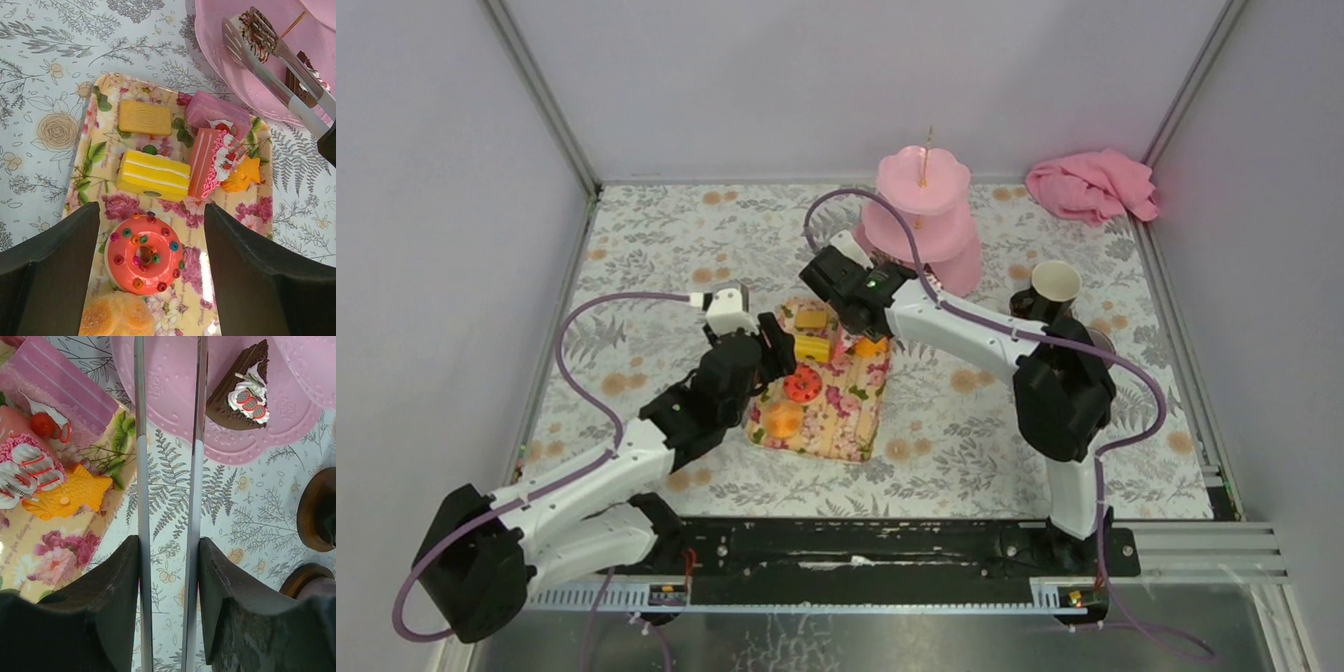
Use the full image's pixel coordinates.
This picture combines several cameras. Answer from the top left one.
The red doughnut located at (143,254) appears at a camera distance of 253 mm.
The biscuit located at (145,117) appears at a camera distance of 314 mm.
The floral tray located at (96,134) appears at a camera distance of 299 mm.
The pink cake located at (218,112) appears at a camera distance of 314 mm.
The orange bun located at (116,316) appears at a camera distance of 223 mm.
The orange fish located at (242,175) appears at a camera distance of 327 mm.
